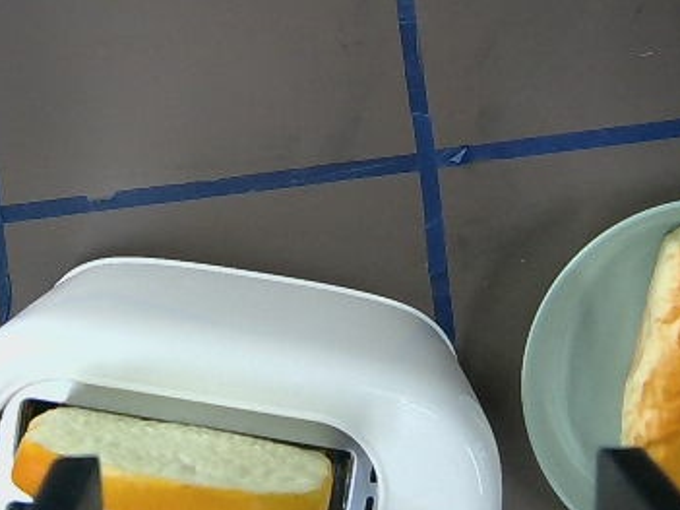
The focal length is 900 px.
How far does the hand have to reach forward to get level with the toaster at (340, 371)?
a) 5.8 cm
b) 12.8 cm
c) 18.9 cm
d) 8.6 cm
c

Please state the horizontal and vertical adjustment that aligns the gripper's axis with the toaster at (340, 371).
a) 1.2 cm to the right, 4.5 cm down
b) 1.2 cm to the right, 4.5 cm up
a

